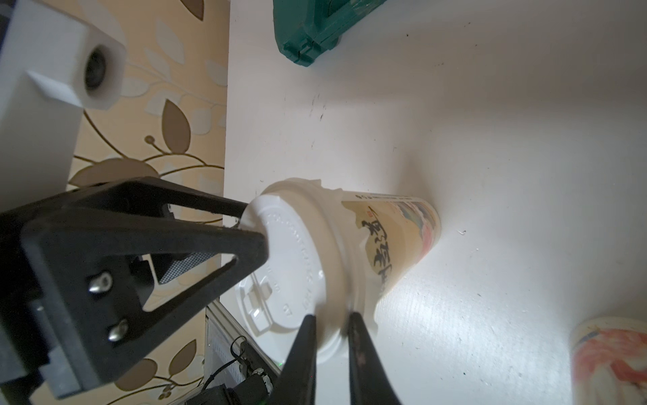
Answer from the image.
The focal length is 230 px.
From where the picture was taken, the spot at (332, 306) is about 9.4 centimetres away.
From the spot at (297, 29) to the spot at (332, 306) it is 30.6 centimetres.
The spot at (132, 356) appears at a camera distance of 9.5 centimetres.
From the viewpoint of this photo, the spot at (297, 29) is 28.2 centimetres away.
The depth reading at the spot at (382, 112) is 26.5 centimetres.
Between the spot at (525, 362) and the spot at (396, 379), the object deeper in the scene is the spot at (396, 379).
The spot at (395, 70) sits 25.4 centimetres from the camera.
